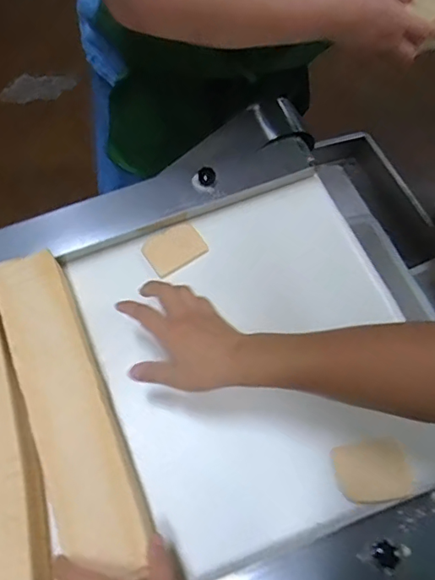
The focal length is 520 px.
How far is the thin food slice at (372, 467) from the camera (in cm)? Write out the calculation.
Edges: (334, 471), (412, 471)
True size ≈ 8.0 cm
Size in the image = 412 - 334 = 78 px
Depth = focal length * true size / size in the image = 520 * 8.0 / 78 = 53.3 cm
